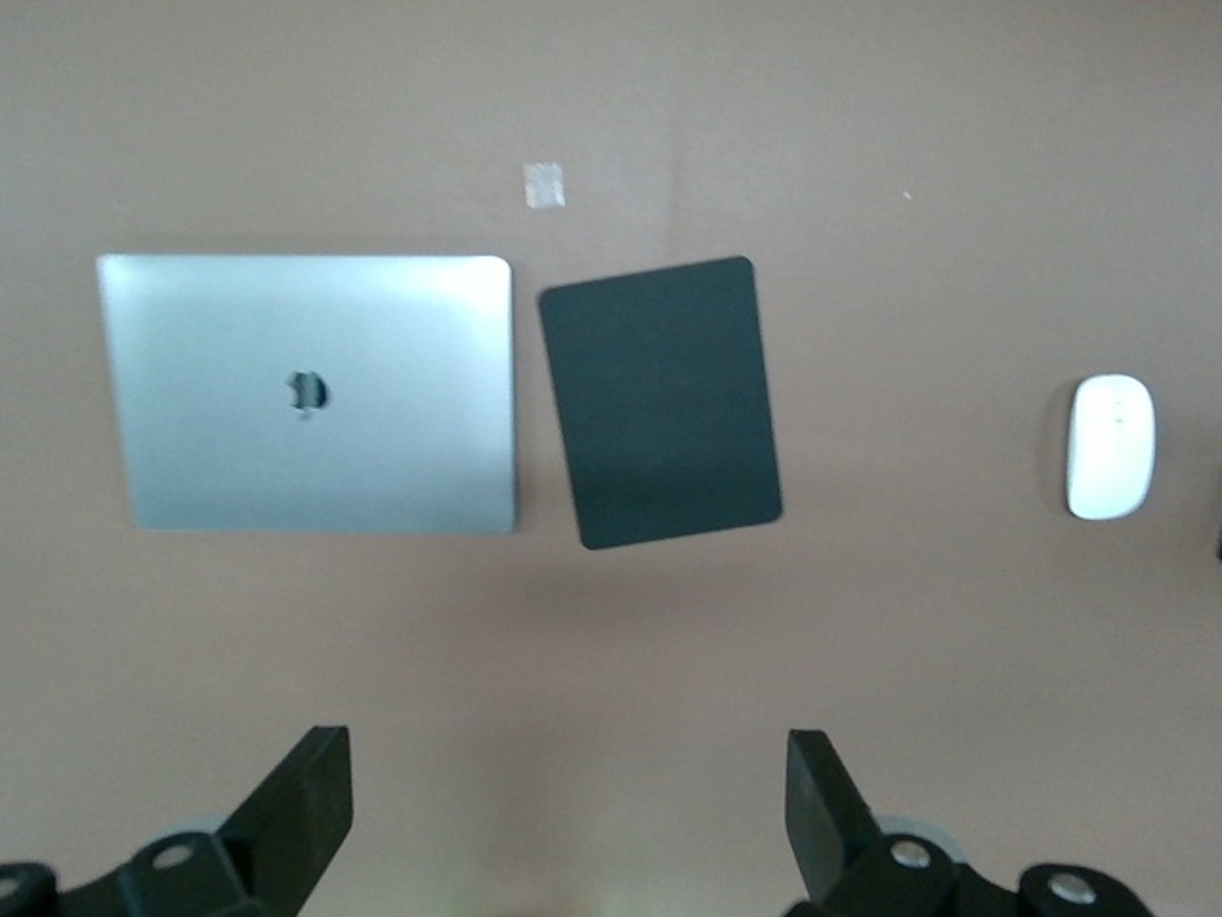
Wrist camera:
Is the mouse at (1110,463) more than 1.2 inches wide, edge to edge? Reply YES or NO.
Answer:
YES
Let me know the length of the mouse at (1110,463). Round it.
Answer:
4 inches
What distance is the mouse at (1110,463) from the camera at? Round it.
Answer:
22 inches
